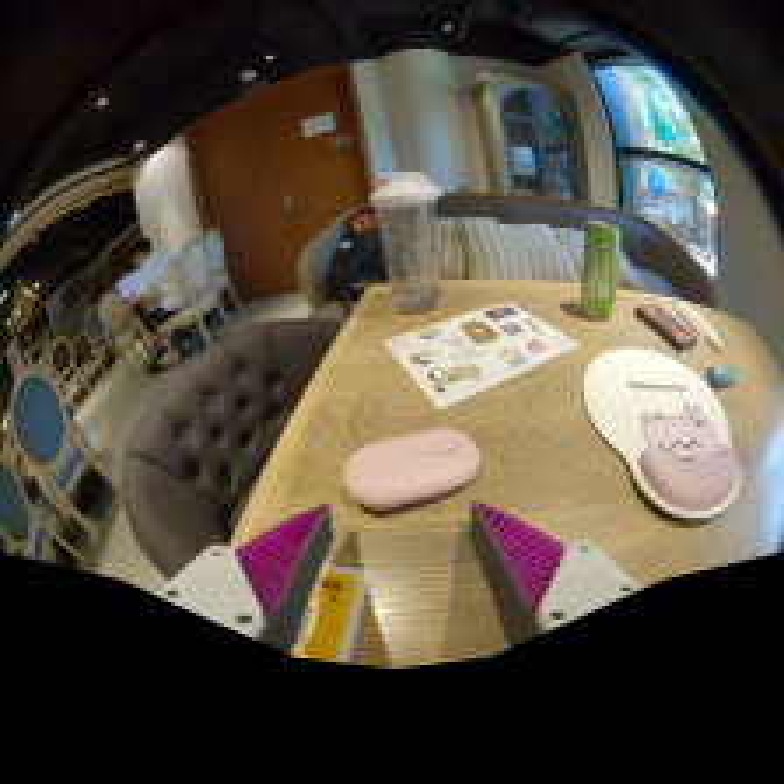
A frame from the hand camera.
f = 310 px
What's the distance from my viewpoint to the pale pink computer mouse at x=397, y=470 in centimetres? Just the number.
22.2
The pale pink computer mouse at x=397, y=470: how long in centimetres? Just the number.
10.3
